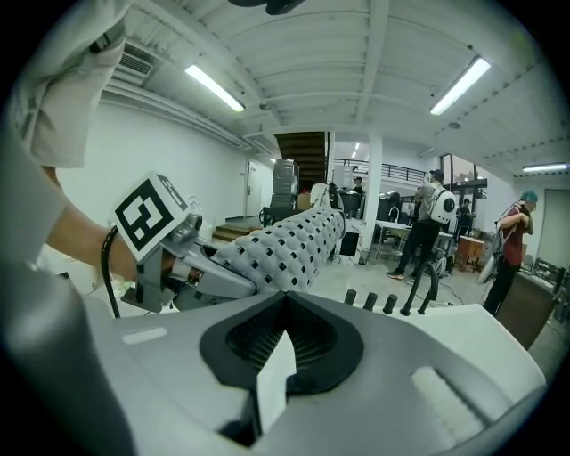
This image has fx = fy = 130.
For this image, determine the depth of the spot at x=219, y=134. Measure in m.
2.73 metres from the camera.
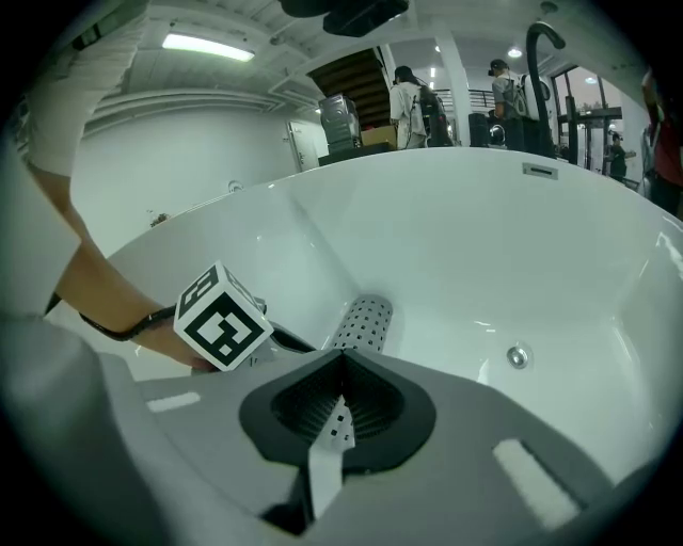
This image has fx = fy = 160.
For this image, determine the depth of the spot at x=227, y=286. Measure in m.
0.10 metres from the camera.
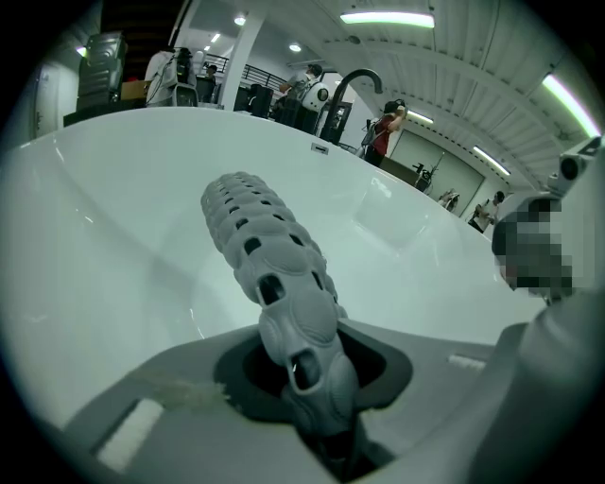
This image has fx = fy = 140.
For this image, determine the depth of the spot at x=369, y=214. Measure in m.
0.94 metres from the camera.
